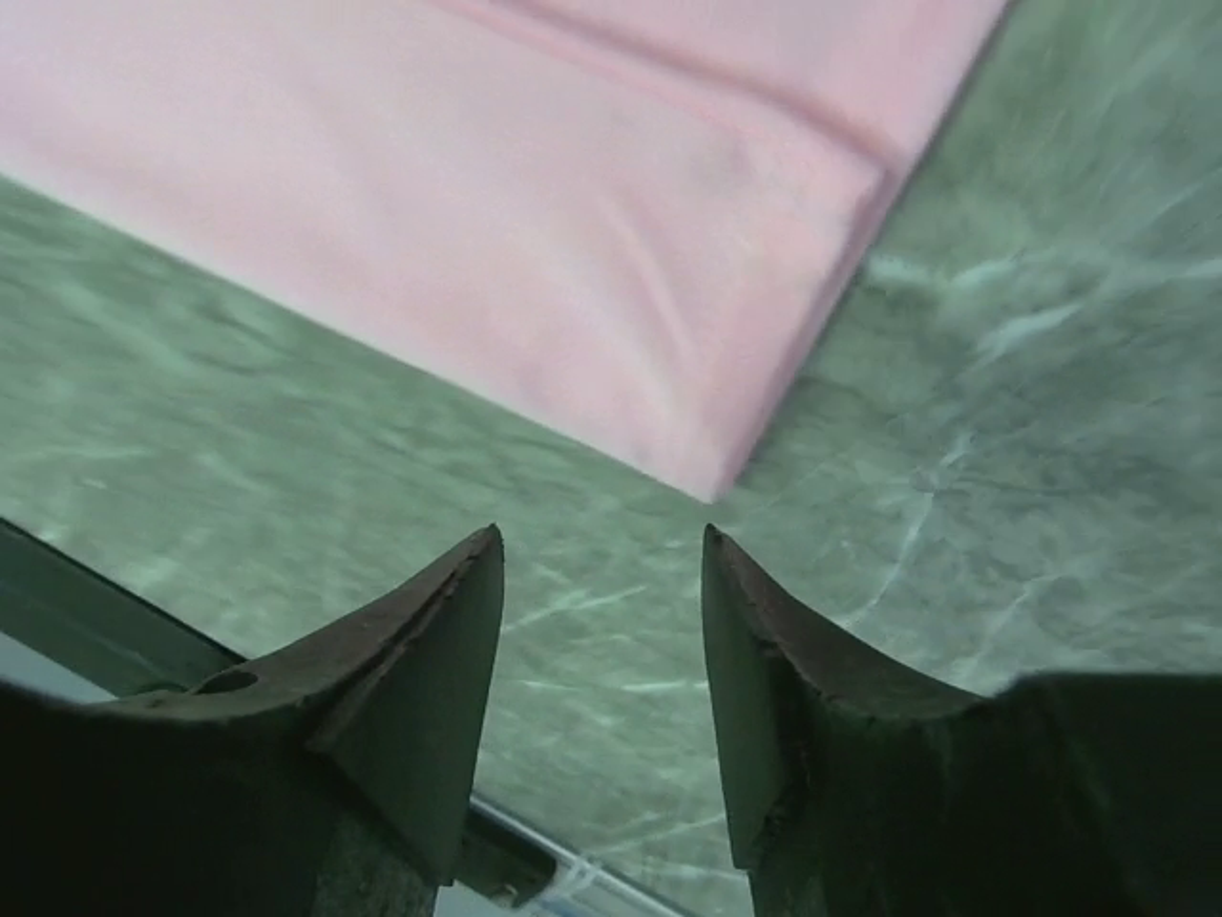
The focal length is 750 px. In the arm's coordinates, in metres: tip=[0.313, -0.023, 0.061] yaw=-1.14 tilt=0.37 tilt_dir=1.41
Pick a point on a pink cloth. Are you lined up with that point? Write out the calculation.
Pink cloth: pixel (600, 211)
Where the gripper would land: (679, 385)
Offset right in the image ≈ -0.021 m
Offset up in the image ≈ 0.043 m
Image right, in the arm's axes = (cos(yaw), sin(yaw)) = (cos(-1.14), sin(-1.14)) = (0.418, -0.909)
Image up, in the arm's axes = (-sin(yaw), cos(yaw)) = (0.909, 0.418)
Move = offset right * image right + offset up * image up = -0.021 * (0.418, -0.909) + 0.043 * (0.909, 0.418) = (0.030, 0.037) m
Target = tip + move = (0.313, -0.023) + (0.030, 0.037) = (0.343, 0.014) m
Distance to move = sqrt(0.030^2 + 0.037^2) = 0.048 m
Lined up (within 0.02 m)? 0.048 >= 0.02, so no
